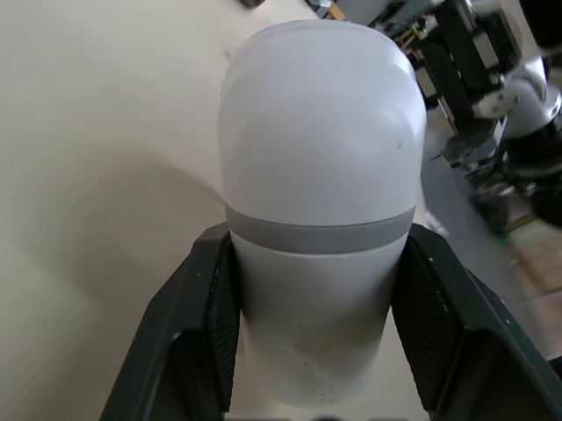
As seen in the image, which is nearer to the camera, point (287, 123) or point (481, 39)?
point (287, 123)

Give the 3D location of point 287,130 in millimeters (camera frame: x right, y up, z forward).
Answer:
(1, 14, 63)

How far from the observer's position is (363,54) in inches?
2.64

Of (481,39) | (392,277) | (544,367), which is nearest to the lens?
(544,367)

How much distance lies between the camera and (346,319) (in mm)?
74

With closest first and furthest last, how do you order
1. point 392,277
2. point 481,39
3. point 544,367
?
1. point 544,367
2. point 392,277
3. point 481,39

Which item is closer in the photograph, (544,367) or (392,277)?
(544,367)

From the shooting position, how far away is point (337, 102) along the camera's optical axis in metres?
0.063

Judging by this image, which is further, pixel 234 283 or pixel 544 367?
pixel 234 283

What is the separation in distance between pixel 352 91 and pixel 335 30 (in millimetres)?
16

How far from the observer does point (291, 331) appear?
0.251 feet

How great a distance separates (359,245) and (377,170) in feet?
0.048

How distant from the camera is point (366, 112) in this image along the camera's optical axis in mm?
63

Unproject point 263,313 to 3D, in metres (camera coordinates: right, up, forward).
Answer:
(-0.004, -0.024, 0.078)

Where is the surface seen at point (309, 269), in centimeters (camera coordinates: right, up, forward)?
(0.5, -1.2, 6.7)

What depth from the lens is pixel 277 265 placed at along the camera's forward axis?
0.069 metres

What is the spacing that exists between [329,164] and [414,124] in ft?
0.066

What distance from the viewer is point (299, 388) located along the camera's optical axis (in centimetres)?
8.6

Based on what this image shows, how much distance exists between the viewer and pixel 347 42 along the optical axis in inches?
2.68

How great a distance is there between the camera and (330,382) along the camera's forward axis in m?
0.085

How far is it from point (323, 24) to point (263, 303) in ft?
0.200

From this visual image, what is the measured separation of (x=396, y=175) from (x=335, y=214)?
14mm

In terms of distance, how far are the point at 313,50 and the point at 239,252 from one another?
44 millimetres
